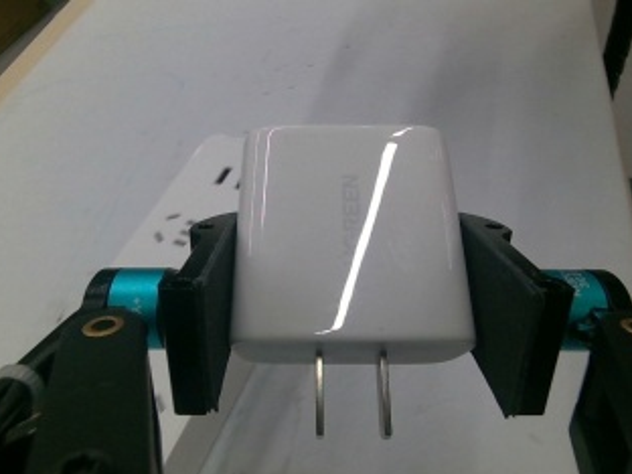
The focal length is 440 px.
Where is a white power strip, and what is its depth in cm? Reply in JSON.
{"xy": [199, 197], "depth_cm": 24.2}
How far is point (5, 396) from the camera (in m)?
0.065
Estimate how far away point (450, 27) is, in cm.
32.8
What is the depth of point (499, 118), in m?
0.267
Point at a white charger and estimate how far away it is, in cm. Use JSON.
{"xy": [351, 294], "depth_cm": 9.0}
